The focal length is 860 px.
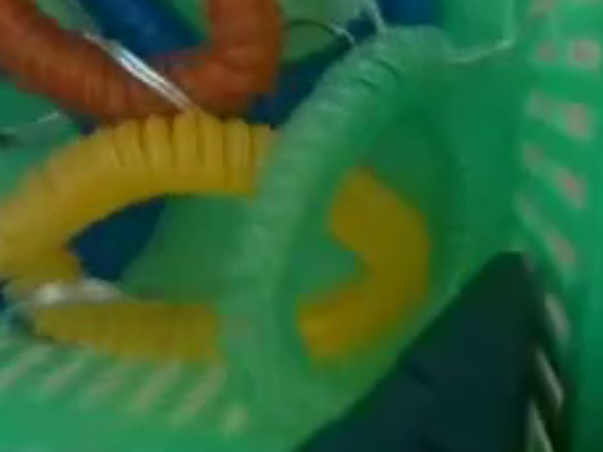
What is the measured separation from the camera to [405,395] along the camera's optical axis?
6.9 centimetres

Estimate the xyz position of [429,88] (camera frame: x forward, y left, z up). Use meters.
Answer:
(0.121, -0.018, 0.020)

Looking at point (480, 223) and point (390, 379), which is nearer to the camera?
point (390, 379)

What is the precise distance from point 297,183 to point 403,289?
0.02 meters

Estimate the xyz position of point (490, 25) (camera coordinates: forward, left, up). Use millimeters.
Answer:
(124, -28, 30)

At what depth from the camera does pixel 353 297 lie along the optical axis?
123 millimetres

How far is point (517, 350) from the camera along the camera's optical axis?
0.08 metres

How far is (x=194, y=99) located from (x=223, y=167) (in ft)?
0.04

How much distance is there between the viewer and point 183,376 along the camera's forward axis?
14.1 centimetres

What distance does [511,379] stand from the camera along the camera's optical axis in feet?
0.23

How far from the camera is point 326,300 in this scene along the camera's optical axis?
0.407ft

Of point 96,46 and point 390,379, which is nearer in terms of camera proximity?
point 390,379

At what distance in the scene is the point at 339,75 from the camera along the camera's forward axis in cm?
11.8

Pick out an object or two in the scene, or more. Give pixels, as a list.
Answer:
- green basket (599,228)

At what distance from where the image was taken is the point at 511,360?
0.07 m

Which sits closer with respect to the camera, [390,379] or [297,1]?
[390,379]
